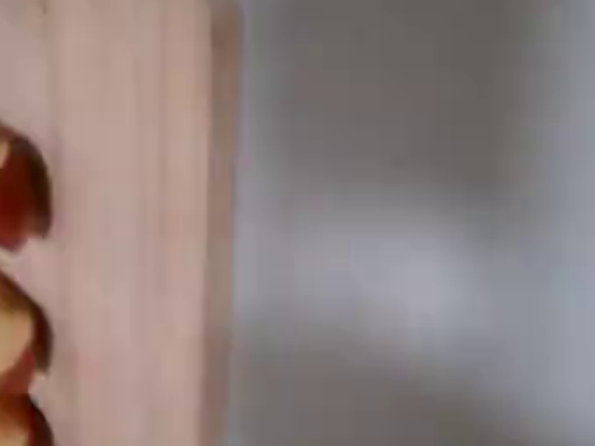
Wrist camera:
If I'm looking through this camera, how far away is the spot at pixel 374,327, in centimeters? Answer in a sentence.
The spot at pixel 374,327 is at a depth of 7.9cm.
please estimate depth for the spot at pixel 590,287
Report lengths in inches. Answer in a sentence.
Seen from the camera, the spot at pixel 590,287 lies at a depth of 2.6in.
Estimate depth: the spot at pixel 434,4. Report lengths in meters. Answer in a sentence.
The range from the camera to the spot at pixel 434,4 is 0.067m.
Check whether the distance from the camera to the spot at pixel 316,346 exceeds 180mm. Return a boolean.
false
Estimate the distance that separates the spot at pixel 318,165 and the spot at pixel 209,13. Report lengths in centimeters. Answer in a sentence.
The distance separating the spot at pixel 318,165 and the spot at pixel 209,13 is roughly 2.2cm.
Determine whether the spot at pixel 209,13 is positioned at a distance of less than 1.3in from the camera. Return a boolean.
false
